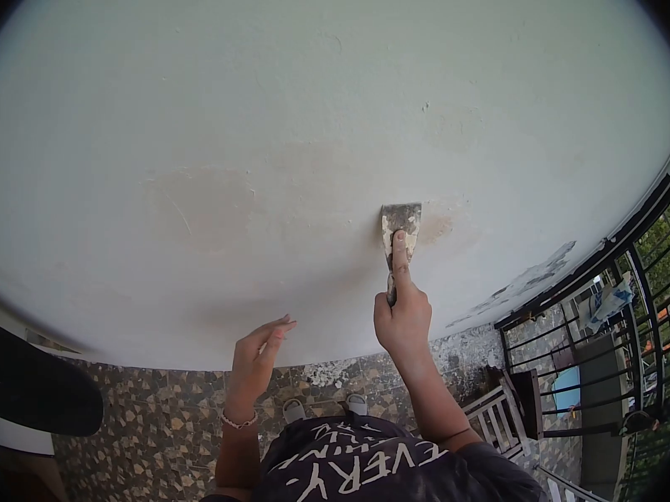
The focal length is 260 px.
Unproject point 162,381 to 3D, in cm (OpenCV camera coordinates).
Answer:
(-119.1, 91.3, 131.8)

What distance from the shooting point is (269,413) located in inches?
50.15

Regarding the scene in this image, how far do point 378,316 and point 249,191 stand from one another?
0.22 meters

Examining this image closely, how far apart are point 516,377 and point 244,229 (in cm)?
153.9

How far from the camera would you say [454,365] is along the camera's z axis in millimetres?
1479

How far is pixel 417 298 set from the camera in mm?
316

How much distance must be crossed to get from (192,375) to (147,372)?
42.2cm

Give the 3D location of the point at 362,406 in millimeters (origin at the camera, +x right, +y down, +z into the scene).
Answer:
(163, 911, 1306)

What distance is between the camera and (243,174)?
8.47 inches

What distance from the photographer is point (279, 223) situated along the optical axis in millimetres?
285

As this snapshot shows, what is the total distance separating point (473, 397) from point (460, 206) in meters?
1.72

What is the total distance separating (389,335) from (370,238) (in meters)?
0.13

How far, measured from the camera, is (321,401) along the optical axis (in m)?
1.33

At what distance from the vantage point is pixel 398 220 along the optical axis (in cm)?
30.1

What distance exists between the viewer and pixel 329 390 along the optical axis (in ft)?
4.50

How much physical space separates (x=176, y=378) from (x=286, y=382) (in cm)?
77.8

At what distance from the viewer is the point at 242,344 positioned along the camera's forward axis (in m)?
0.35

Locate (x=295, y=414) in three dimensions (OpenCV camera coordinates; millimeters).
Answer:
(-225, 950, 1268)
